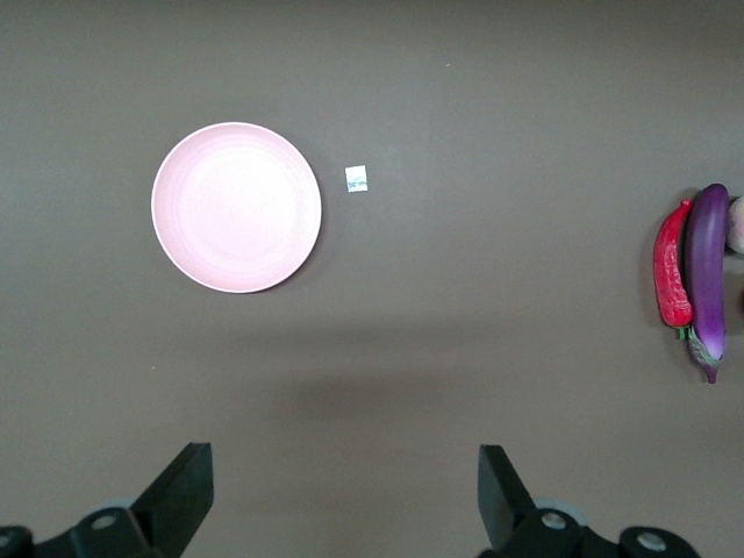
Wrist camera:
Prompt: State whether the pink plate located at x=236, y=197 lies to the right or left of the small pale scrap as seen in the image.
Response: left

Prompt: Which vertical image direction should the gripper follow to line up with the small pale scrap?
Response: up

